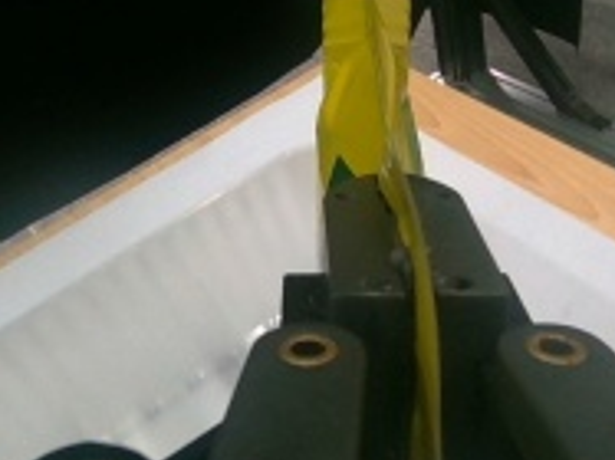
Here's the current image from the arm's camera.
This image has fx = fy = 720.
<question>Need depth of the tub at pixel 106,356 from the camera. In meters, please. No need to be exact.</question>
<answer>roughly 0.35 m</answer>
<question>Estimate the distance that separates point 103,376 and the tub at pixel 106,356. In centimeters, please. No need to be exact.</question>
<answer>roughly 1 cm</answer>
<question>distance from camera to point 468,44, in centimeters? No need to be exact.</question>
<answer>roughly 156 cm</answer>
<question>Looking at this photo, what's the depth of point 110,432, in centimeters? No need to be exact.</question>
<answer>roughly 37 cm</answer>
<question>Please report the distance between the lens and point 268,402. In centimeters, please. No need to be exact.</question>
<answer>roughly 6 cm</answer>
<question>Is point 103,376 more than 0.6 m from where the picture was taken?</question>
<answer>nope</answer>
